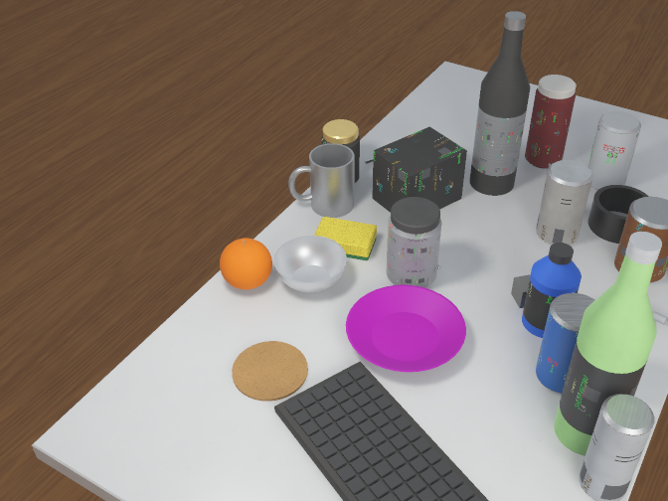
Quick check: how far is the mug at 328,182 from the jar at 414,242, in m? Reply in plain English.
Close to 0.216 m.
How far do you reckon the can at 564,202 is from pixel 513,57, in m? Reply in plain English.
Best guess: 0.231 m.
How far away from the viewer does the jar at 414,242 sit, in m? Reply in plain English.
Approximately 1.079 m.
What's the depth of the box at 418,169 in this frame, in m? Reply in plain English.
It's roughly 1.208 m from the lens.
